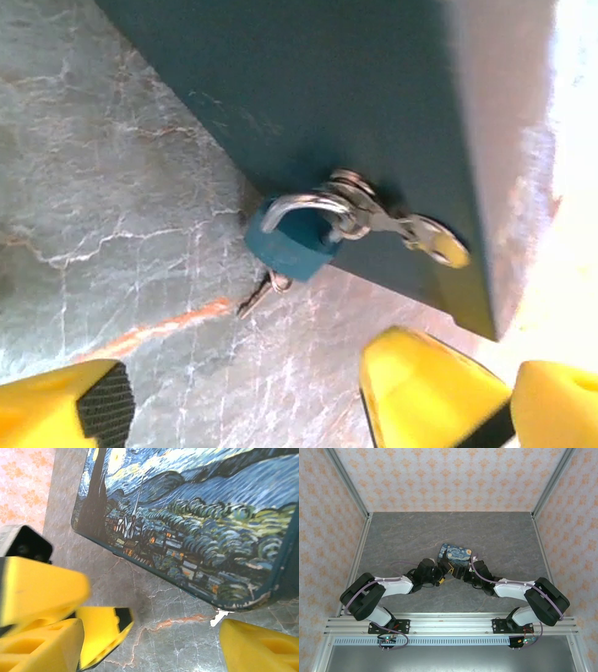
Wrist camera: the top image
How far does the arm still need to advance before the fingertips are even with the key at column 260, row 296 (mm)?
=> around 69 millimeters
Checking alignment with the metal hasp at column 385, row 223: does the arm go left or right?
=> right
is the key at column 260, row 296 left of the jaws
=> yes
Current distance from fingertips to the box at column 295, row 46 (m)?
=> around 0.063 meters
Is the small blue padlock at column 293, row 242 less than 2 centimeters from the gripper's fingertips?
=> no
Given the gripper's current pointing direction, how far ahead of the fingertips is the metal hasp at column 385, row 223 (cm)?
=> around 2.6 centimeters
